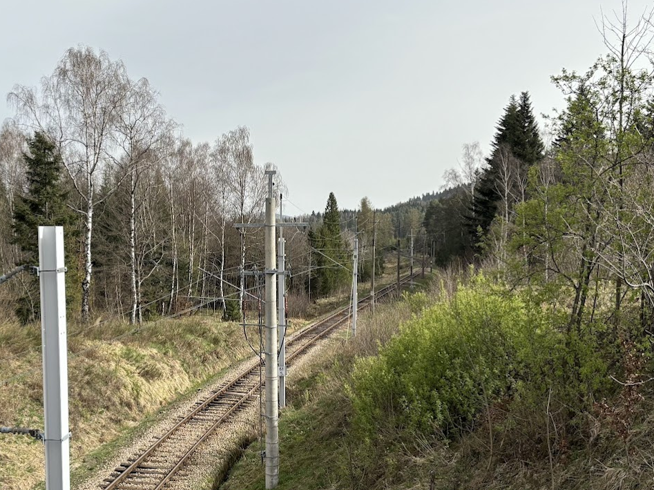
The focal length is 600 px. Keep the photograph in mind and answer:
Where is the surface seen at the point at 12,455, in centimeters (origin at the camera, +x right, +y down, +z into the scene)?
(-806, 538, 1413)

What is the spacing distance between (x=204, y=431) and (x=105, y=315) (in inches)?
474

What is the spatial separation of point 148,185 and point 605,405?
2601cm

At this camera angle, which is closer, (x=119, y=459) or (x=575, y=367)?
(x=575, y=367)

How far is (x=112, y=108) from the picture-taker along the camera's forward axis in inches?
955

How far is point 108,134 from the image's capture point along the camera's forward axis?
79.1 ft

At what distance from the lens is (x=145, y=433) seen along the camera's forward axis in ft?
57.0

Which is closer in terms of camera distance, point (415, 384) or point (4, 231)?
point (415, 384)

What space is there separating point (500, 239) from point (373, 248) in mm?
29483

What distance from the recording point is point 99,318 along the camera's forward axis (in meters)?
25.7

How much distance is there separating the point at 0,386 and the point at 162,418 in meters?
5.30

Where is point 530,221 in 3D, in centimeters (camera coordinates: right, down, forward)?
(329, -35, 1068)

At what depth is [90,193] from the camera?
879 inches

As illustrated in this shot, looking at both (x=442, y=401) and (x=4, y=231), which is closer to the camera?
(x=442, y=401)

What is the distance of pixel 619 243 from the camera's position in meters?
9.04

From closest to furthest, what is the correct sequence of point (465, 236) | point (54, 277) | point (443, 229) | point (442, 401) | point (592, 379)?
point (54, 277) < point (592, 379) < point (442, 401) < point (465, 236) < point (443, 229)

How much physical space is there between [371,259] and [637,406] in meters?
61.8

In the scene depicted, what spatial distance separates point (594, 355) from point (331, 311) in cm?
3756

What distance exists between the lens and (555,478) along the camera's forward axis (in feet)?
27.8

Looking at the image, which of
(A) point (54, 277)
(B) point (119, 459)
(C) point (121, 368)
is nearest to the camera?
(A) point (54, 277)

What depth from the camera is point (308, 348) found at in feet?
95.5

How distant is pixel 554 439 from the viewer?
9.25m

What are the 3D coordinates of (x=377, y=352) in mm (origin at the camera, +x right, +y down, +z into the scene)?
(1414, 3163, 17848)
